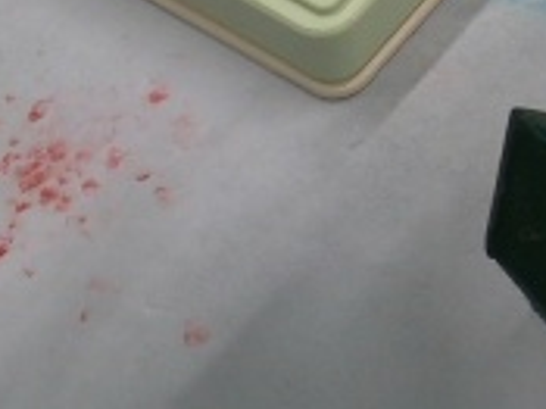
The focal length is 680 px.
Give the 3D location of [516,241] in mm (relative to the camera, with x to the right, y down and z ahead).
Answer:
(33, 5, 98)

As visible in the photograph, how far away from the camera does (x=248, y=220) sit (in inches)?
5.36

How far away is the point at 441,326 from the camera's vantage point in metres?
0.119

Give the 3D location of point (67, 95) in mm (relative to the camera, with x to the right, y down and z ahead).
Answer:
(-51, -27, 162)

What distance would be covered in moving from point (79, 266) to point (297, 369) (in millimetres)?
52

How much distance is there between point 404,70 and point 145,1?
7.0cm

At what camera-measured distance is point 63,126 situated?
15.8cm

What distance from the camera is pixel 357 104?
0.466 feet

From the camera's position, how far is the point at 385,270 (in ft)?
0.411

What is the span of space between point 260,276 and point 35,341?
1.90 inches

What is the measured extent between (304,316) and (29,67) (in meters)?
0.099

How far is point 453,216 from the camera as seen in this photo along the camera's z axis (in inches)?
4.98

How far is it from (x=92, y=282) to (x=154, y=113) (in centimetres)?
4.1

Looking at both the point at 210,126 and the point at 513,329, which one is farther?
the point at 210,126

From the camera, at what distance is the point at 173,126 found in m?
0.150

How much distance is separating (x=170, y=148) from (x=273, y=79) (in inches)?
1.07

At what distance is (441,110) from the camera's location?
137mm

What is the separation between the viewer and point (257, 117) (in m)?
0.146

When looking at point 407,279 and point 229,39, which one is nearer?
point 407,279

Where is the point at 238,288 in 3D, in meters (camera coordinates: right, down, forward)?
(-0.007, 0.016, 0.130)

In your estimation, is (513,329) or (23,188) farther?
(23,188)
